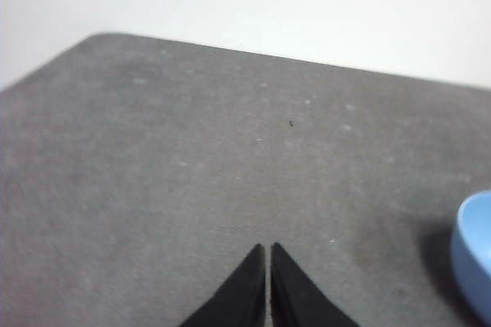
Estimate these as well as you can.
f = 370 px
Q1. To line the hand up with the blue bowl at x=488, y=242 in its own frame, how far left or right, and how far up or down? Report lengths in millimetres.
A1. Right: 176mm / down: 94mm

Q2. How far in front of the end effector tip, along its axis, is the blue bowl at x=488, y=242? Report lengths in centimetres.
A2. ~15.8cm

